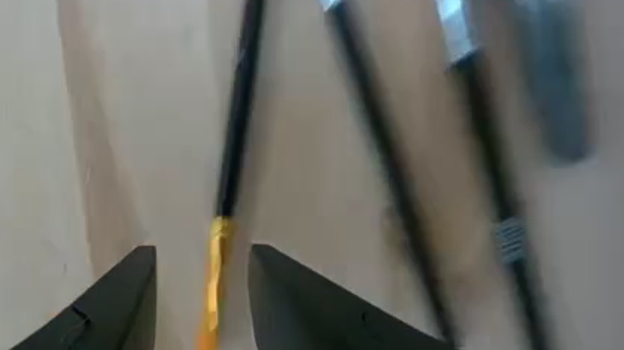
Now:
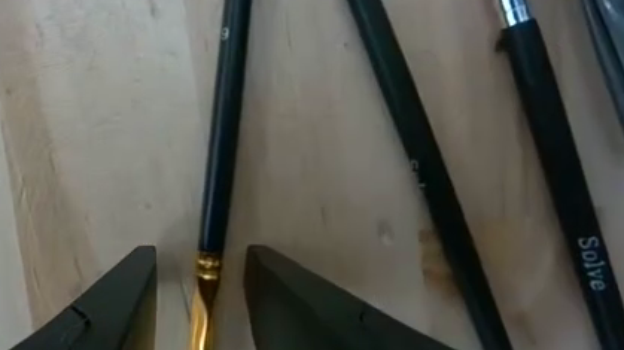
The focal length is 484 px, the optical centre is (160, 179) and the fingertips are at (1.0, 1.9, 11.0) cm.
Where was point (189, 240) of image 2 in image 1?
[208, 206]
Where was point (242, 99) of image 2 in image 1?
[250, 108]
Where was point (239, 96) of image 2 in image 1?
[247, 107]
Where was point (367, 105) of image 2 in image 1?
[348, 112]
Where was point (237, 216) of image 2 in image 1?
[244, 191]
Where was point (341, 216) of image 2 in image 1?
[323, 197]
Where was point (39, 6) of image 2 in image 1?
[102, 32]
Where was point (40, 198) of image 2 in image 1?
[100, 175]
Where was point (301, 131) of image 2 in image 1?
[296, 129]
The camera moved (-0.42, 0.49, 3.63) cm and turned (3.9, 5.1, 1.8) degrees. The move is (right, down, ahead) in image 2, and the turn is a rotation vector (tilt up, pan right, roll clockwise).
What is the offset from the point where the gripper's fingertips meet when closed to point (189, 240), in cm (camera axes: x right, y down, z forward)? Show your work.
Same point in image 1: (208, 206)
Lens distortion: small
Without the rotation = (208, 206) rotated by (-3.9, -5.1, -1.8) degrees = (166, 238)
Disparity in x = 166 - 189 = -23 px
Pixels from centre = 166 - 160 = 6 px
Depth = (focal length * move right - pixels from centre * move ahead) / disparity = (484 * (-0.42) - 6 * 3.63) / (-23) = (-203.28 - 21.78) / (-23) = -225.06 / (-23) = 9.8 cm
Right of the camera = (x - centre x) * depth / focal length = (189 - 160) * 9.8 / 484 = 0.6 cm
Down from the camera = (y - centre y) * depth / focal length = (240 - 179) * 9.8 / 484 = 1.2 cm
Offset = (right, down, depth) - fingertips = (0.6, 1.2, 9.8) - (1.0, 1.9, 11.0) = (-0.4, -0.7, -1.2) cm
Between the fingers? maybe
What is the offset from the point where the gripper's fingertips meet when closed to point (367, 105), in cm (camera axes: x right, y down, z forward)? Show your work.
Same point in image 1: (348, 112)
Lens distortion: small
Without the rotation = (348, 112) rotated by (-3.9, -5.1, -1.8) degrees = (297, 142)
Disparity in x = 297 - 367 = -70 px
Pixels from centre = 297 - 160 = 137 px
Depth = (focal length * move right - pixels from centre * move ahead) / disparity = (484 * (-0.42) - 137 * 3.63) / (-70) = (-203.28 - 497.31) / (-70) = -700.59 / (-70) = 10.0 cm
Right of the camera = (x - centre x) * depth / focal length = (367 - 160) * 10.0 / 484 = 4.3 cm
Down from the camera = (y - centre y) * depth / focal length = (105 - 179) * 10.0 / 484 = -1.5 cm
Offset = (right, down, depth) - fingertips = (4.3, -1.5, 10.0) - (1.0, 1.9, 11.0) = (3.3, -3.4, -1.0) cm
Between the fingers? no
